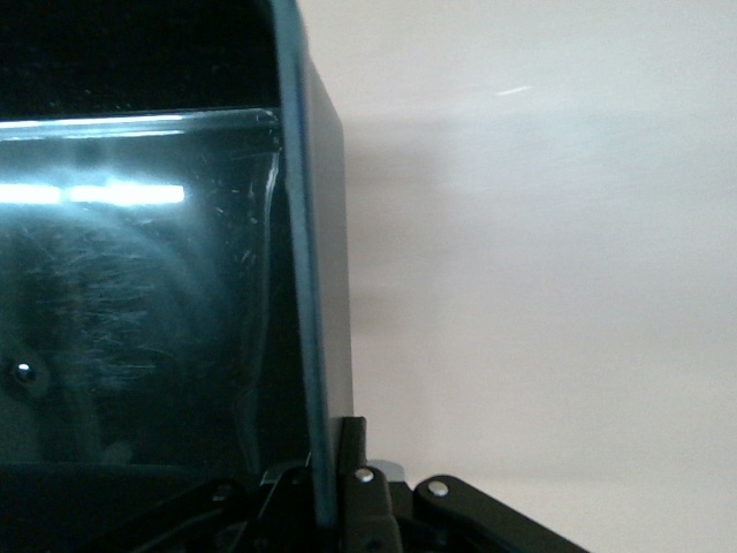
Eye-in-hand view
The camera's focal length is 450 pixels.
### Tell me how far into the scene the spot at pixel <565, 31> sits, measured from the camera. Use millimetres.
265

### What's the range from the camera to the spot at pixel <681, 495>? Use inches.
13.4

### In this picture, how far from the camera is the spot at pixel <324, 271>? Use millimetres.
108

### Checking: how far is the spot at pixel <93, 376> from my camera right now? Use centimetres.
25.4

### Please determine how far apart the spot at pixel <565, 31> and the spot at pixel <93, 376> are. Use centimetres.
34.4

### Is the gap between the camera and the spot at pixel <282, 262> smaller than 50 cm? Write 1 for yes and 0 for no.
1

